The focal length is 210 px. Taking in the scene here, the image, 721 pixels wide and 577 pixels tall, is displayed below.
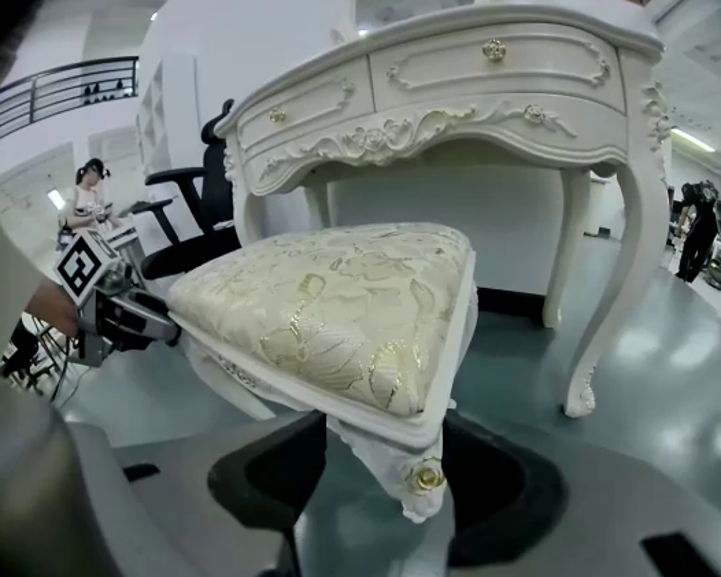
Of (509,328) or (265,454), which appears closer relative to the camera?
(265,454)

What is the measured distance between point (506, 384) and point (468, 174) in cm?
65.6

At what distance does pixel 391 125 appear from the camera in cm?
29.9

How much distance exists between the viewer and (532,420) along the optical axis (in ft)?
1.08

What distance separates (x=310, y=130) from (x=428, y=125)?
23.5 cm

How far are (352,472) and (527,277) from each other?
806 millimetres

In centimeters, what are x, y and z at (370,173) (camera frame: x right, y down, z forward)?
(3.0, -42.7, 72.8)

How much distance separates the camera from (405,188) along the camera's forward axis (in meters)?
0.72

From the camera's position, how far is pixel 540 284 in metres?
0.59

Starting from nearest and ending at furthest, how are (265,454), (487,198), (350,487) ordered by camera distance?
(265,454) → (350,487) → (487,198)

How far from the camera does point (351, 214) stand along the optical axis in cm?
88.2

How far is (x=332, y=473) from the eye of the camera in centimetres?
33.5

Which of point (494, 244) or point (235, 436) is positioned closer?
point (235, 436)

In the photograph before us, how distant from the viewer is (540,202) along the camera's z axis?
0.50m

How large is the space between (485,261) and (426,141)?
0.54 m

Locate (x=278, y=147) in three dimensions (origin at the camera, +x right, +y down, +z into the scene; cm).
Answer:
(-18.3, -31.0, 40.9)

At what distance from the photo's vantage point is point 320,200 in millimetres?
830

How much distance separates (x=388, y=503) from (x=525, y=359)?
541 mm

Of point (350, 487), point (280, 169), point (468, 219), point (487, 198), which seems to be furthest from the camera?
point (468, 219)

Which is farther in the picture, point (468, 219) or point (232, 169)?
point (468, 219)

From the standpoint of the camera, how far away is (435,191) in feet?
2.20

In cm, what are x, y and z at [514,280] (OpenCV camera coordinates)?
(56.3, -4.2, 64.4)

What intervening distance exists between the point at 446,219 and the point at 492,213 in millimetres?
164
